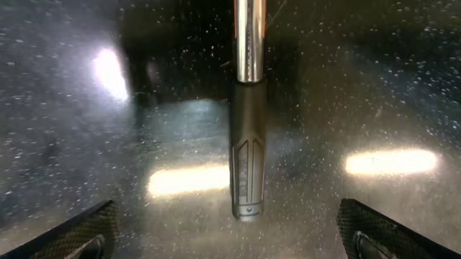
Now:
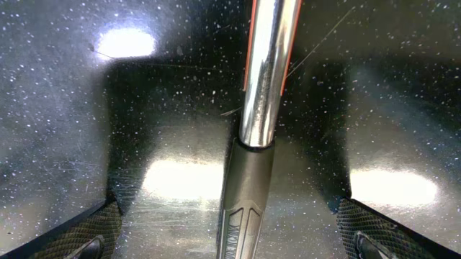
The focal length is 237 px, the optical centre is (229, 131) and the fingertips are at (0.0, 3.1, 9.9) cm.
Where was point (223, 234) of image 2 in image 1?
[235, 171]
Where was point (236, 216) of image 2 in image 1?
[243, 150]
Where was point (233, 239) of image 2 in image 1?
[243, 173]
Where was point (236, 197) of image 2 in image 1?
[240, 132]
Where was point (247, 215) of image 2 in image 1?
[252, 147]
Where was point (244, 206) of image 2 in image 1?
[248, 138]
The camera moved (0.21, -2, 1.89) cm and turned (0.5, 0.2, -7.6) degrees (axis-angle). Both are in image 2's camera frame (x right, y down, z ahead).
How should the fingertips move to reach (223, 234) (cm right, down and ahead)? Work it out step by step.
In image 1: (235, 171)
Lens distortion: small
Corrected for the turn = (235, 171) rotated by (-0.5, -0.2, 7.6) degrees = (229, 174)
Parallax in y = 174 - 234 = -60 px
Pixels from centre = 174 - 131 = 43 px
Depth = (focal length * move down - pixels from centre * move ahead) / parallax = (237 * (-2) - 43 * 1.89) / (-60) = (-474 - 81.27) / (-60) = -555.27 / (-60) = 9.3 cm
Right of the camera = (x - centre x) * depth / focal length = (223 - 229) * 9.3 / 237 = -0.2 cm
Down from the camera = (y - centre y) * depth / focal length = (234 - 131) * 9.3 / 237 = 4.0 cm
From the fingertips = (right, down, depth) - fingertips = (-0.2, 4.0, 9.3) - (0.0, 3.1, 9.9) = (-0.2, 0.9, -0.6) cm
Is that point where the fingertips would close? yes
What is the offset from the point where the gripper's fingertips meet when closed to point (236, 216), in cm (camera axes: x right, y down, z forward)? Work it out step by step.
In image 1: (243, 150)
Lens distortion: small
Corrected for the turn = (243, 150) rotated by (-0.5, -0.2, 7.6) degrees = (239, 154)
Parallax in y = 154 - 216 = -62 px
Pixels from centre = 154 - 131 = 23 px
Depth = (focal length * move down - pixels from centre * move ahead) / parallax = (237 * (-2) - 23 * 1.89) / (-62) = (-474 - 43.47) / (-62) = -517.47 / (-62) = 8.3 cm
Right of the camera = (x - centre x) * depth / focal length = (236 - 229) * 8.3 / 237 = 0.2 cm
Down from the camera = (y - centre y) * depth / focal length = (216 - 131) * 8.3 / 237 = 3.0 cm
From the fingertips = (right, down, depth) - fingertips = (0.2, 3.0, 8.3) - (0.0, 3.1, 9.9) = (0.2, -0.1, -1.6) cm
Is that point where the fingertips would close? yes
